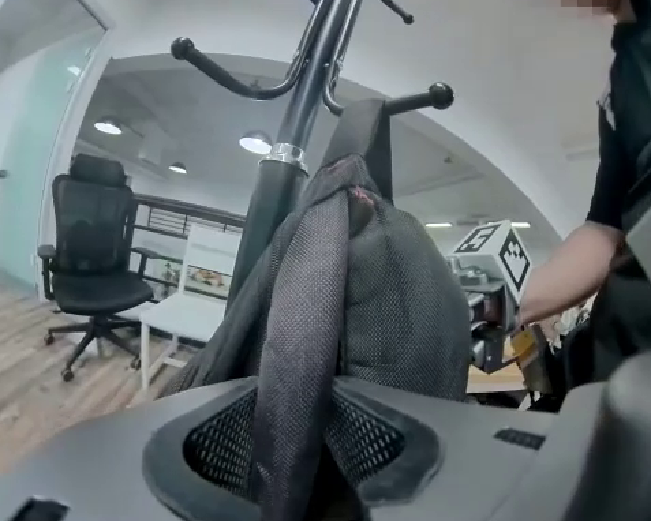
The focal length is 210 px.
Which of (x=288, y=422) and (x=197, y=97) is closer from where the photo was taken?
(x=288, y=422)

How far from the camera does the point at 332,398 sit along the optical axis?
0.085 meters

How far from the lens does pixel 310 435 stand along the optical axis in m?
0.075

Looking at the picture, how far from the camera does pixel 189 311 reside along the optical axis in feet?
2.835

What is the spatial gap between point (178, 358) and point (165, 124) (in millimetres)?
4947

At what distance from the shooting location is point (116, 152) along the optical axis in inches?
115.50

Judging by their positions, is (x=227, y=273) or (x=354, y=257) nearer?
(x=354, y=257)

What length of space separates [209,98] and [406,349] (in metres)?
4.346

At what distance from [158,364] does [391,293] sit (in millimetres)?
1284

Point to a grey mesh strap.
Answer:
[303, 323]

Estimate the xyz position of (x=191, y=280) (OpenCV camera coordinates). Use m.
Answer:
(-0.777, 0.109, 1.041)

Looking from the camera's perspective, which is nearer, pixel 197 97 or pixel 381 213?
pixel 381 213

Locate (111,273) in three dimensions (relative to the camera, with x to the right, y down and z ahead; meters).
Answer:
(-1.304, 0.057, 0.861)

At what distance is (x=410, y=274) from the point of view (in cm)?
11.1

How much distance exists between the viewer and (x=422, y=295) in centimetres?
10.9

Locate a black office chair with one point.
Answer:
(96, 268)

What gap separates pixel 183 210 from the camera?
1197 millimetres

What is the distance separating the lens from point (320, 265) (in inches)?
3.96

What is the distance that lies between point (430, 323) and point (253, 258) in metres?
0.158
